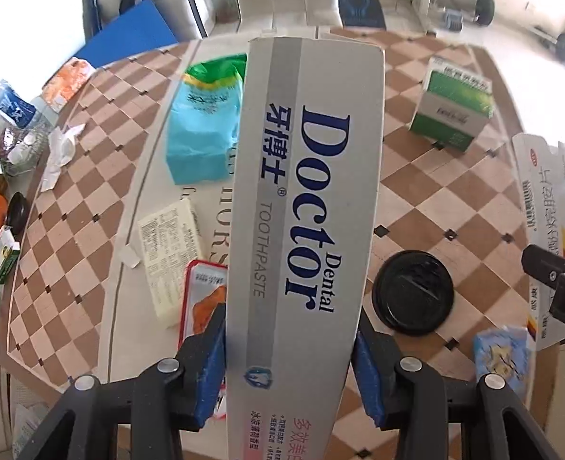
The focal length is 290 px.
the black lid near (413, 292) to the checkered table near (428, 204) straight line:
10.9 cm.
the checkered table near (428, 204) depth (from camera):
31.4 cm.
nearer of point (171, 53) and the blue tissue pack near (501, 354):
The blue tissue pack near (501, 354).
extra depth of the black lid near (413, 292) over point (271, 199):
18.7 cm.
